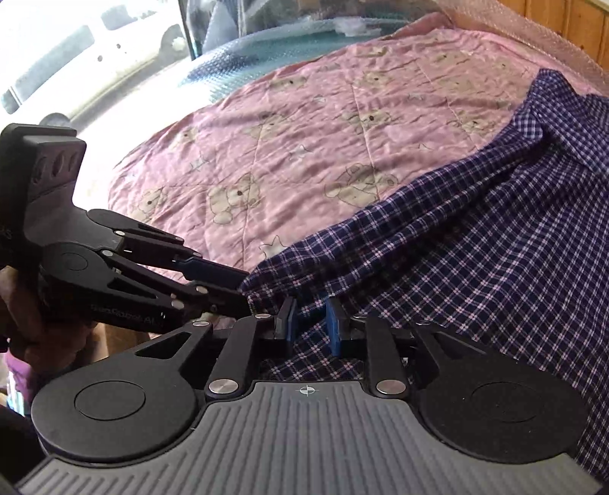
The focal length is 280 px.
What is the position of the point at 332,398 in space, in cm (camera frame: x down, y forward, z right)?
(3.3, 5.5, 0.4)

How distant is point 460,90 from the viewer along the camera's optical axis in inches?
14.09

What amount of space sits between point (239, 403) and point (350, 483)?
2.9 cm

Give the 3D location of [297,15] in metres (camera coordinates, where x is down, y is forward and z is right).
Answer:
(-0.609, 0.558, -0.039)

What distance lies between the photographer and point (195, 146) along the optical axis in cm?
37.6

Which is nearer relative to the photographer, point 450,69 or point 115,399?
point 115,399

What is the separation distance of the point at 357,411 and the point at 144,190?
1.328 feet

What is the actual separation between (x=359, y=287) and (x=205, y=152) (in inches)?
11.18

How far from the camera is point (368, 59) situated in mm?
456

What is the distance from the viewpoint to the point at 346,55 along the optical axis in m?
0.480

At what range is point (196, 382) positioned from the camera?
6.6cm

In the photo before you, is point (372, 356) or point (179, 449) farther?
point (372, 356)

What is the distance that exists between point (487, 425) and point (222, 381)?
0.193ft

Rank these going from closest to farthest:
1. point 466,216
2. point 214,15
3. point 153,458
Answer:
point 153,458 < point 466,216 < point 214,15

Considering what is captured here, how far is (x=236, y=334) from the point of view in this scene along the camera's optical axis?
8.3cm

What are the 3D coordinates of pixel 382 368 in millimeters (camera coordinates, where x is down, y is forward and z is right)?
(31, 66, 18)

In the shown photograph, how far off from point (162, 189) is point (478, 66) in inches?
23.65

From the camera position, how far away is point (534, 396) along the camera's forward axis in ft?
0.146

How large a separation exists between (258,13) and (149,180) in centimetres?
59.4

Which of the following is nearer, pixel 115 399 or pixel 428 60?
pixel 115 399

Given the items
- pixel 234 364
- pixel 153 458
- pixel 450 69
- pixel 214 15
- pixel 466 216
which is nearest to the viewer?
pixel 153 458

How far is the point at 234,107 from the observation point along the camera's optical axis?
0.417 meters

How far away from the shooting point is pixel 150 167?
37.7 cm
